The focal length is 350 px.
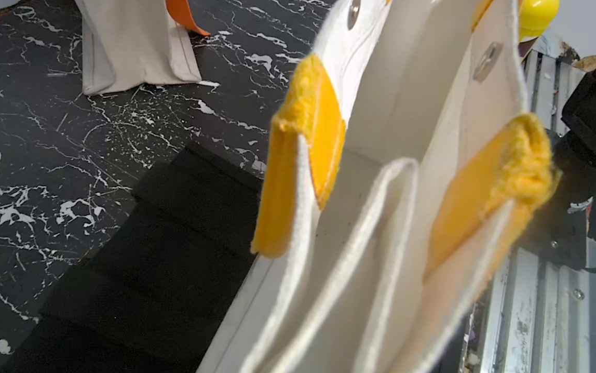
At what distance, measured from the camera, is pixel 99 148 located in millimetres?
375

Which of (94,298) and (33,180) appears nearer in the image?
(94,298)

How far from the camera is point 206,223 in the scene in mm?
324

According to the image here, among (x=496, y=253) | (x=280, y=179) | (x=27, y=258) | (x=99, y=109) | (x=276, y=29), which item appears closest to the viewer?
(x=496, y=253)

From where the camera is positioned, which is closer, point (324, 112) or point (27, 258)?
point (324, 112)

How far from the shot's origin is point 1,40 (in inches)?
17.81

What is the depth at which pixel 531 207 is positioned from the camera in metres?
0.074

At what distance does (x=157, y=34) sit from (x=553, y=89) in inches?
22.89

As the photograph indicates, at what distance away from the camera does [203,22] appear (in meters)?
0.544

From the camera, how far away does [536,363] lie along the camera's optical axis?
1.031ft

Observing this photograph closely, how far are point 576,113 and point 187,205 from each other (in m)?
0.385

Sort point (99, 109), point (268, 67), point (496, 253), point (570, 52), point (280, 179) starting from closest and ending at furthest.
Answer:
1. point (496, 253)
2. point (280, 179)
3. point (99, 109)
4. point (268, 67)
5. point (570, 52)

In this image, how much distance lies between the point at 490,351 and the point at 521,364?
1.07 inches

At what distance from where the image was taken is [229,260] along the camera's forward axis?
31.2cm

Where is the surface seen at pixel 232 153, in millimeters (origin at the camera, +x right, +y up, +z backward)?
(-77, 35, -401)

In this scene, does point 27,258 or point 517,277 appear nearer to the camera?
point 27,258

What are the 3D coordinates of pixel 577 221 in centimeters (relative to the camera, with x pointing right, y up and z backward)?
(31.3, -3.8, -41.0)

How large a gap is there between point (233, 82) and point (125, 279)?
0.284 metres

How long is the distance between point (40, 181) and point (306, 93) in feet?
1.186

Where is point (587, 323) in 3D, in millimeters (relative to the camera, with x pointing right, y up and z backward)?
(275, -123, -343)

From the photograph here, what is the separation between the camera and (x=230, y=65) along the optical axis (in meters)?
0.495

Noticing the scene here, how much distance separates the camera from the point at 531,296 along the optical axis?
35.4 cm

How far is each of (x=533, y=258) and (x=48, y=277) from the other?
475 millimetres
